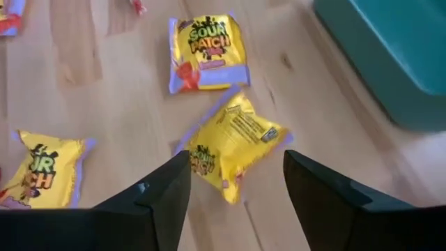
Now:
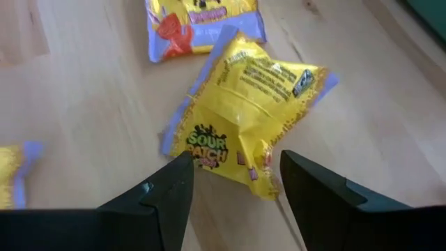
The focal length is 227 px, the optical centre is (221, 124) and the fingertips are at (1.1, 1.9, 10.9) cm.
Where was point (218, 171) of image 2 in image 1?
[205, 177]
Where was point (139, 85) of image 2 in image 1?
[160, 108]
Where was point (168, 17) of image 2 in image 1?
[185, 63]
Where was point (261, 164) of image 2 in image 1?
[233, 179]
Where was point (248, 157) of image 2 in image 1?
[224, 173]
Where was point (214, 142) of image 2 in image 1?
[207, 158]
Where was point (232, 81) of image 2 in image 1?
[224, 124]
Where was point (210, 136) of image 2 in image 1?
[205, 153]
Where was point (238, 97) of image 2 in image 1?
[225, 135]
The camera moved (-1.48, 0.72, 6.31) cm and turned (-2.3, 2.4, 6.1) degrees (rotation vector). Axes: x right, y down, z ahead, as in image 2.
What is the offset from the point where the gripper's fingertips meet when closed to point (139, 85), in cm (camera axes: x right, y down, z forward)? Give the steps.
Match in image 1: (160, 108)
Lens distortion: small
Without the rotation = (160, 108) rotated by (2.3, -2.4, -6.1) degrees = (148, 106)
Disparity in y = 106 − 85 = 21 px
Pixels from centre = 106 − 124 = -18 px
Depth = (focal length × move down − pixels from centre × move ahead) / disparity = (227 × 0.72 − (-18) × 6.31) / 21 = (163.44 − (-113.58)) / 21 = 277.02 / 21 = 13.2 cm
Right of the camera = (x − centre x) × depth / focal length = (139 − 221) × 13.2 / 227 = -4.8 cm
Down from the camera = (y − centre y) × depth / focal length = (85 − 124) × 13.2 / 227 = -2.3 cm
Offset = (right, down, depth) − fingertips = (-4.8, -2.3, 13.2) − (1.1, 1.9, 10.9) = (-5.9, -4.2, 2.3) cm
Between the fingers? no
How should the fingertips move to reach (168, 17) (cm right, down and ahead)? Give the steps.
Match in image 1: (185, 63)
Lens distortion: small
Without the rotation = (185, 63) rotated by (2.3, -2.4, -6.1) degrees = (168, 57)
Disparity in y = 57 − 17 = 40 px
Pixels from centre = 57 − 124 = -67 px
Depth = (focal length × move down − pixels from centre × move ahead) / disparity = (227 × 0.72 − (-67) × 6.31) / 40 = (163.44 − (-422.77)) / 40 = 586.21 / 40 = 14.7 cm
Right of the camera = (x − centre x) × depth / focal length = (168 − 221) × 14.7 / 227 = -3.4 cm
Down from the camera = (y − centre y) × depth / focal length = (17 − 124) × 14.7 / 227 = -6.9 cm
Offset = (right, down, depth) − fingertips = (-3.4, -6.9, 14.7) − (1.1, 1.9, 10.9) = (-4.5, -8.8, 3.8) cm
Between the fingers? no
